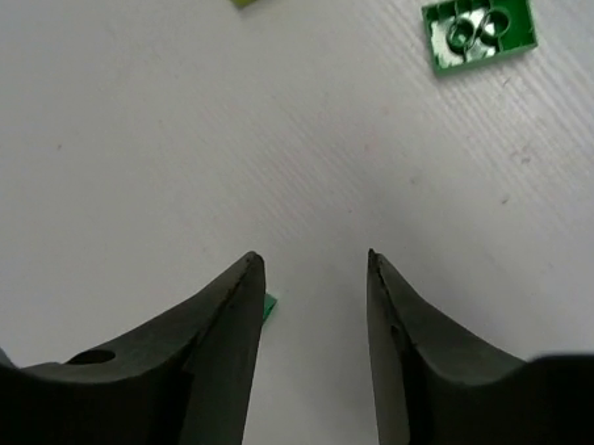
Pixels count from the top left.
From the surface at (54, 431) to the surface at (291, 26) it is 10.2 inches.
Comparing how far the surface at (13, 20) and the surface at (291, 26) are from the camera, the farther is the surface at (13, 20).
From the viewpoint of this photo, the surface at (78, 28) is 12.4 inches away.
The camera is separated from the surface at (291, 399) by 12.2 inches.
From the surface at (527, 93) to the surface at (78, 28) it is 10.3 inches.
